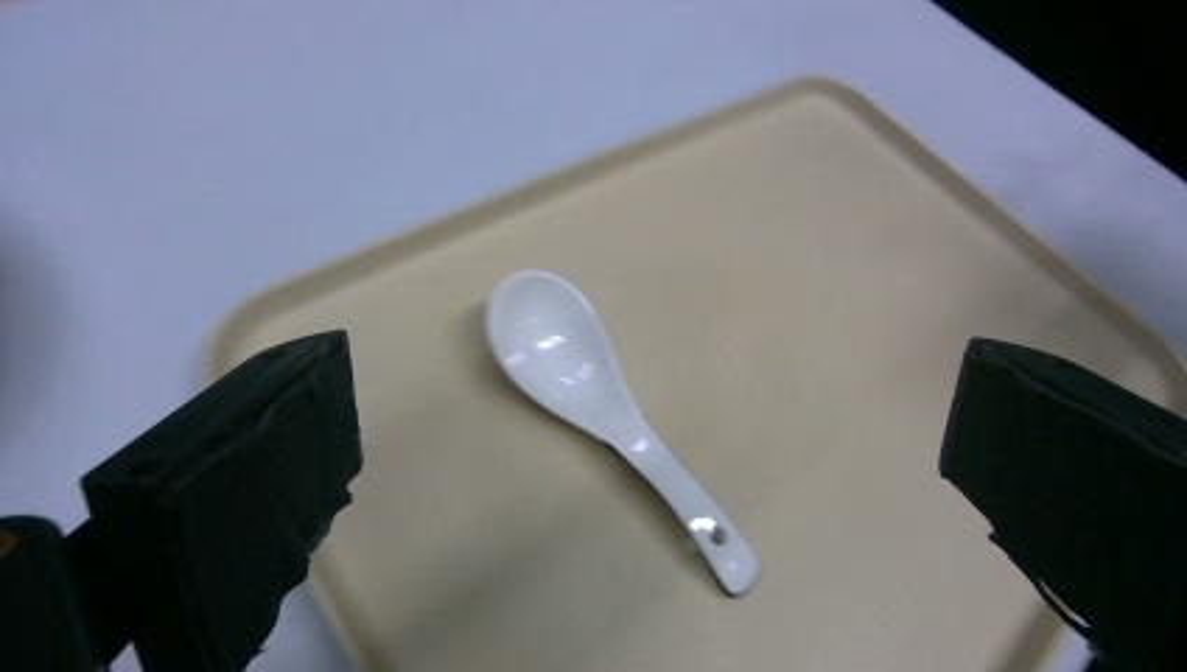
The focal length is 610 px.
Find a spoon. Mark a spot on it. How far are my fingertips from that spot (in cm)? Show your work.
Where the fingertips would meet: pixel (645, 376), depth ~ 11.4 cm
Spoon: pixel (547, 334), depth ~ 22.8 cm
Ahead = object depth - fingertip depth = 22.8 - 11.4 = 11.4 cm
Right of the fingertips ~ -2.7 cm
Down from the fingertips ~ -0.8 cm
Straight-line distance = sqrt(ahead**2 + right**2 + down**2) = sqrt(11.4**2 + (-2.7)**2 + (-0.8)**2) = 11.7 cm
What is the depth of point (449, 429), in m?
0.217
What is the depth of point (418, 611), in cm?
18.5
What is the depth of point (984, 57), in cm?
45.1
